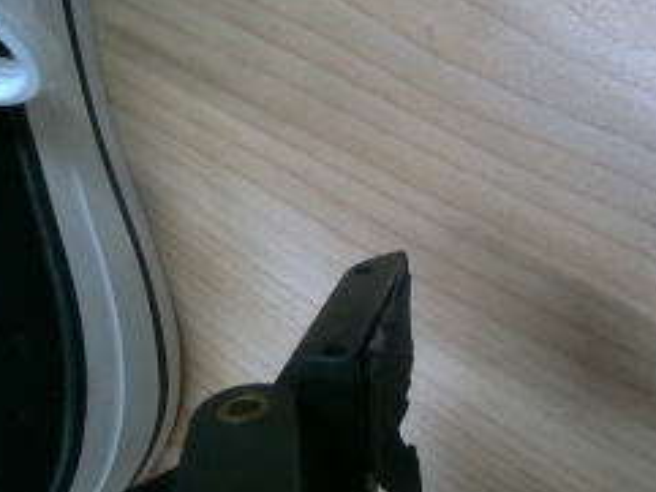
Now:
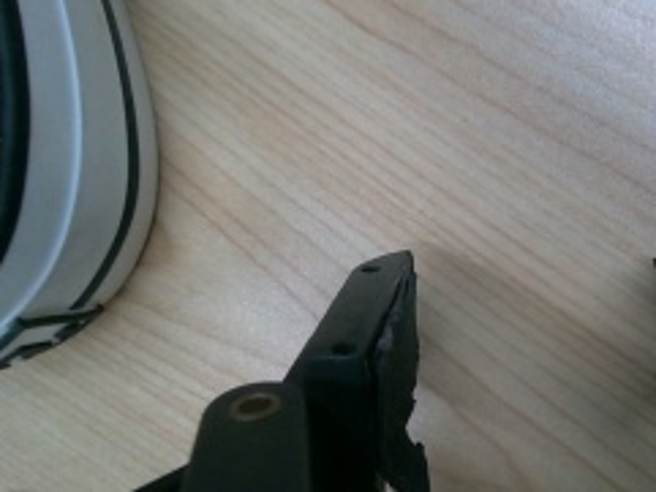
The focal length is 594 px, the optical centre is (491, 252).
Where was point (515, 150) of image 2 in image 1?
[480, 338]
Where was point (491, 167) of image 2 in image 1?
[460, 353]
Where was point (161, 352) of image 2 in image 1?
out of view
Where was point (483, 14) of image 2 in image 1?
[448, 226]
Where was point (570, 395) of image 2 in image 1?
out of view
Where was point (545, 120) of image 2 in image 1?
[504, 312]
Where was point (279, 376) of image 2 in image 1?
out of view
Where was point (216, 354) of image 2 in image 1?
out of view
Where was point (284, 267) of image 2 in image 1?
hidden
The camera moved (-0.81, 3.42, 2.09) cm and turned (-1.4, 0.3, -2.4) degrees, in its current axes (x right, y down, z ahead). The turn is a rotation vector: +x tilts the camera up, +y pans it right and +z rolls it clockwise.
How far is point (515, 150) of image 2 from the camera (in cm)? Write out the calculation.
Match in image 1: (480, 338)
Lens distortion: small
Corrected for the turn = (480, 338) rotated by (1.4, -0.3, 2.4) degrees = (474, 323)
Shift in y = 323 - 150 = 173 px
Pixels from centre = 323 - 252 = 71 px
Depth = (focal length * move down - pixels from centre * move ahead) / shift = (594 * 3.42 - 71 * 2.09) / 173 = (2031.48 - 148.39) / 173 = 1883.09 / 173 = 10.9 cm
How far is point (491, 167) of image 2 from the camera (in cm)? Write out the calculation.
Match in image 1: (460, 353)
Lens distortion: small
Corrected for the turn = (460, 353) rotated by (1.4, -0.3, 2.4) degrees = (453, 337)
Shift in y = 337 - 167 = 170 px
Pixels from centre = 337 - 252 = 85 px
Depth = (focal length * move down - pixels from centre * move ahead) / shift = (594 * 3.42 - 85 * 2.09) / 170 = (2031.48 - 177.65) / 170 = 1853.83 / 170 = 10.9 cm
